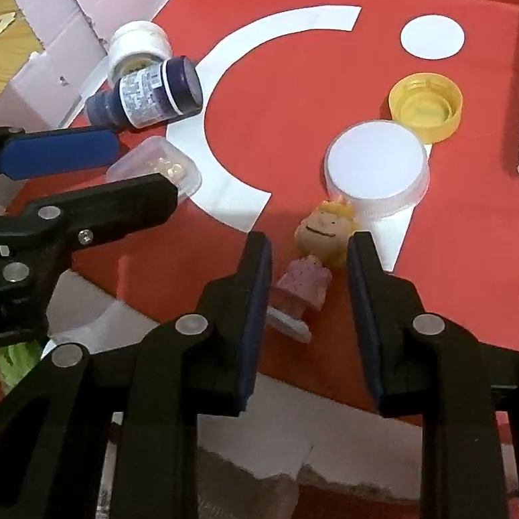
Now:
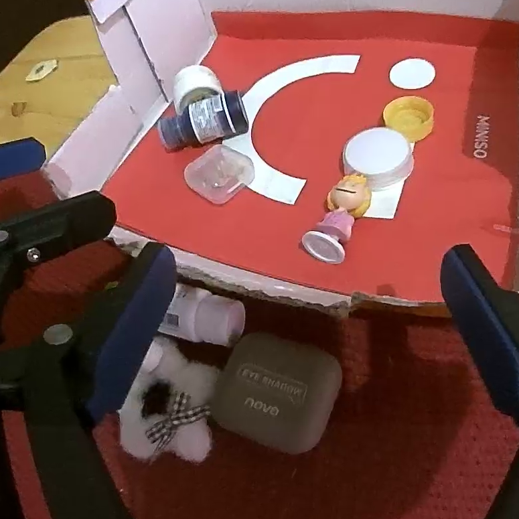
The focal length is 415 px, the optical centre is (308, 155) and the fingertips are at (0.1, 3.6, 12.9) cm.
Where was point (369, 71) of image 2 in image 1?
[372, 30]
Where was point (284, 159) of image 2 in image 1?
[244, 160]
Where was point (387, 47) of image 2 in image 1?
out of view
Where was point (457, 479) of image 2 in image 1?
out of view
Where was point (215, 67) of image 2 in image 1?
[166, 23]
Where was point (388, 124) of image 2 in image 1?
[395, 115]
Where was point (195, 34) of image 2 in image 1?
out of view
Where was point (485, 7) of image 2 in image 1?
out of view
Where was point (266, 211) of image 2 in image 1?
[214, 239]
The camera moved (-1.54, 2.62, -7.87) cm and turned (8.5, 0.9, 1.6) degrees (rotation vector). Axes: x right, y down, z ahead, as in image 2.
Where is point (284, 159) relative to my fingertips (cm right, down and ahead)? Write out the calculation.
In image 1: (244, 160)
Lens distortion: small
Corrected for the turn = (244, 160) rotated by (-8.5, -0.9, -1.6) degrees = (237, 224)
Parallax in y = 224 - 159 = 65 px
Pixels from centre = 224 - 155 = 69 px
Depth = (focal length * move down - pixels from centre * move ahead) / parallax = (415 * 2.62 - 69 * (-7.87)) / 65 = (1087.3 - (-543.03)) / 65 = 1630.33 / 65 = 25.1 cm
Right of the camera = (x - centre x) * depth / focal length = (284 - 308) * 25.1 / 415 = -1.5 cm
Down from the camera = (y - centre y) * depth / focal length = (159 - 155) * 25.1 / 415 = 0.2 cm
From the fingertips = (right, down, depth) - fingertips = (-1.5, 0.2, 25.1) - (0.1, 3.6, 12.9) = (-1.6, -3.4, 12.2) cm
Between the fingers? no
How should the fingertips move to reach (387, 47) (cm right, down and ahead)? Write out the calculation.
In image 1: out of view, so can't triangulate
Depth by eye ~ 30.0 cm
Right of the camera ~ 5.9 cm
Down from the camera ~ -8.1 cm
From the fingertips = (right, down, depth) - fingertips = (5.9, -8.1, 30.0) - (0.1, 3.6, 12.9) = (5.8, -11.7, 17.1) cm
Between the fingers? no
